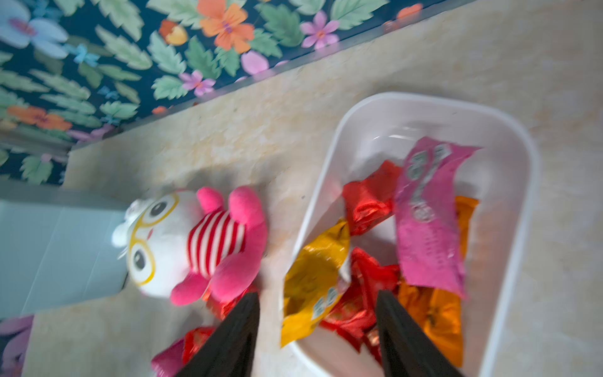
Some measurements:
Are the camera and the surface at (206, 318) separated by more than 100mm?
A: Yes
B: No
A: Yes
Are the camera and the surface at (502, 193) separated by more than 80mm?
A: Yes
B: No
A: Yes
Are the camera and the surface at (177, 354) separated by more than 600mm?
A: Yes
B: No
B: No
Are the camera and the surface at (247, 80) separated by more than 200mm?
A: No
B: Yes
B: Yes
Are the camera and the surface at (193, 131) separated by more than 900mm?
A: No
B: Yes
A: No
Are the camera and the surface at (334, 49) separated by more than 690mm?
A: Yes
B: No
B: No
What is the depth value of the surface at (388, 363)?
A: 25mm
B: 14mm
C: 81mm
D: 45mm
C: 81mm
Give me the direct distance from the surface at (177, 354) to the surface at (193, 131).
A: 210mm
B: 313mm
B: 313mm
